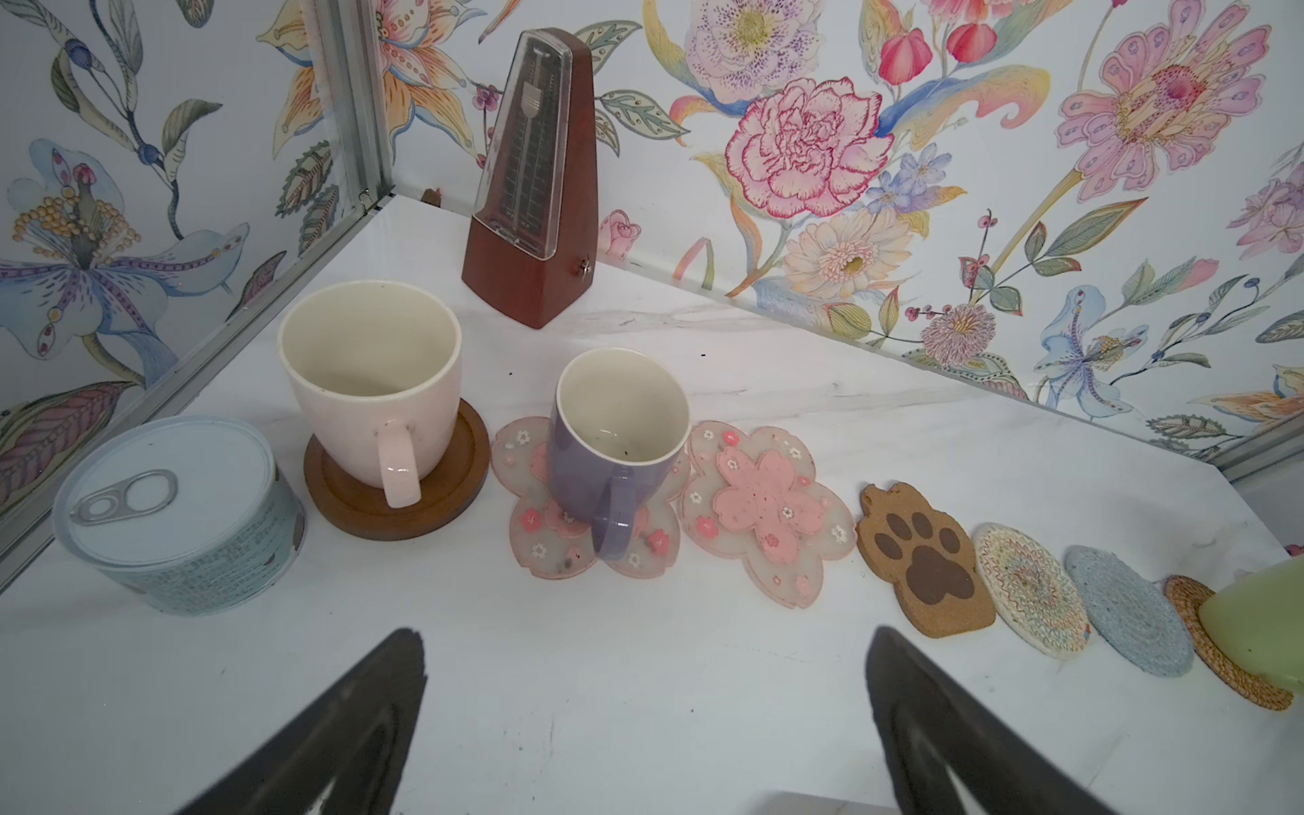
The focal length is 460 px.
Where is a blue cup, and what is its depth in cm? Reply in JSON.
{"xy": [627, 465], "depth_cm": 25.4}
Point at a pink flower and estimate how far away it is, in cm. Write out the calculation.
Pixel: (808, 157)
Endpoints: (781, 92), (845, 205)
Apparent span = sqrt((845 - 781)^2 + (205 - 92)^2) = 130 px
Physical span ≈ 13.0 cm
Depth = focal length * physical span / apparent span = 460 * 13.0 / 130 = 46.0 cm
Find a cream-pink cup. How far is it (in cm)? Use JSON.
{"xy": [369, 337], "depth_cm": 26.5}
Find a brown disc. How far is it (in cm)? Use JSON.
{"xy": [355, 507], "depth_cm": 27.6}
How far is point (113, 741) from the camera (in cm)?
20.0
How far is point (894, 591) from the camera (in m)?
0.36
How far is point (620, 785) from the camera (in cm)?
23.9
